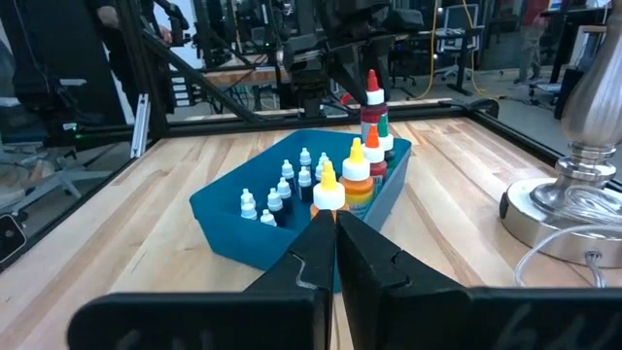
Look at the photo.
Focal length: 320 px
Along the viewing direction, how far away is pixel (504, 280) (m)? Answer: About 0.289 meters from the camera.
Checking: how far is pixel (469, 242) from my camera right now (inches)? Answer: About 13.4 inches from the camera.
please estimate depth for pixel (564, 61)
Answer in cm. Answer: It's roughly 323.2 centimeters from the lens.
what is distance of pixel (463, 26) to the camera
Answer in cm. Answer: 357.5 centimeters, roughly.
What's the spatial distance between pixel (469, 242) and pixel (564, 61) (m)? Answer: It's about 3.988 meters.
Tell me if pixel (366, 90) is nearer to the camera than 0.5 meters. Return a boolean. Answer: true
